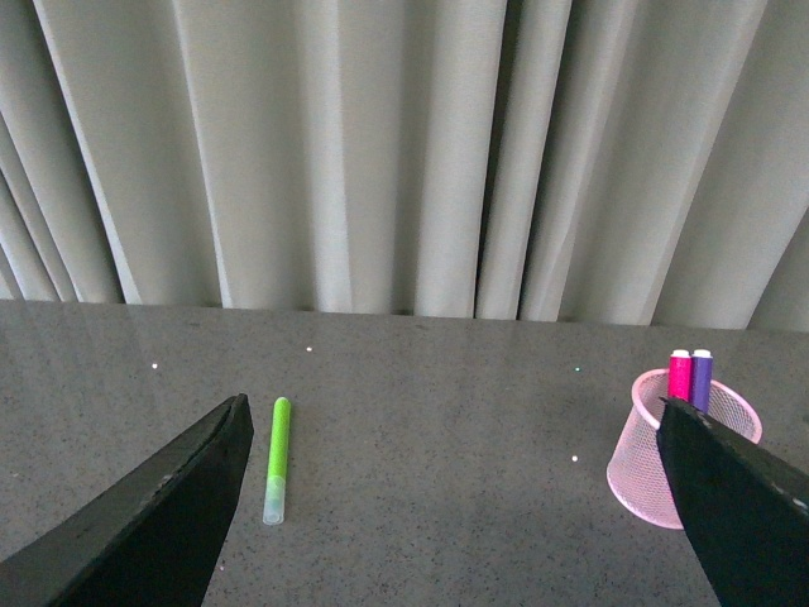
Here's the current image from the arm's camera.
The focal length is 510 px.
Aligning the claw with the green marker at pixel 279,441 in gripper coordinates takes 120 mm left and 257 mm down.
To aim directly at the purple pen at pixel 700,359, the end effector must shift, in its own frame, down.
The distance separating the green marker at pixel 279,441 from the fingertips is 381 mm.
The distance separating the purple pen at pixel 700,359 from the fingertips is 356 mm.
